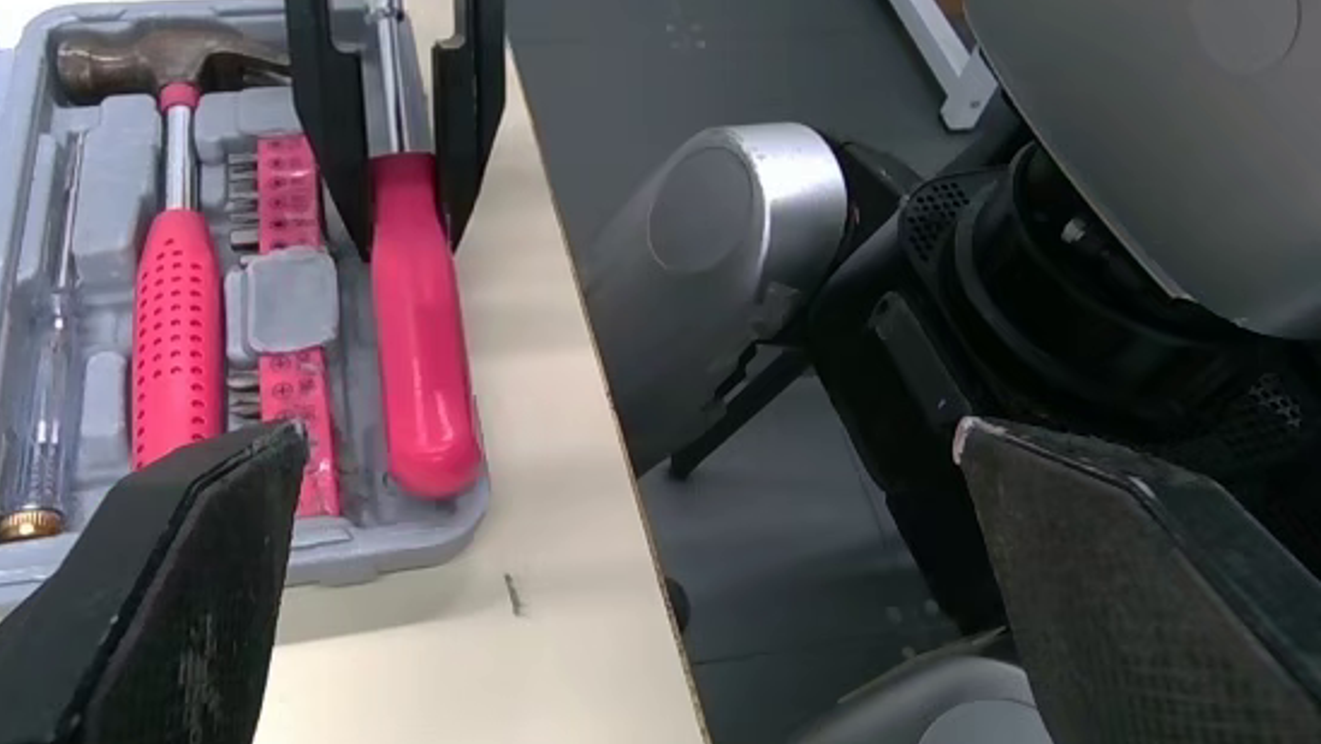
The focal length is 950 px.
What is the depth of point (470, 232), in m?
0.282
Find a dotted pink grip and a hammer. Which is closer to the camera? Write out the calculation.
Dotted pink grip: at (179, 302), depth: about 23.6 cm
Hammer: at (174, 61), depth: about 28.7 cm
Compare the depths: 23.6 < 28.7
Answer: dotted pink grip
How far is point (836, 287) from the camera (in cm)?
34.9
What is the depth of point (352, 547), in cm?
20.5
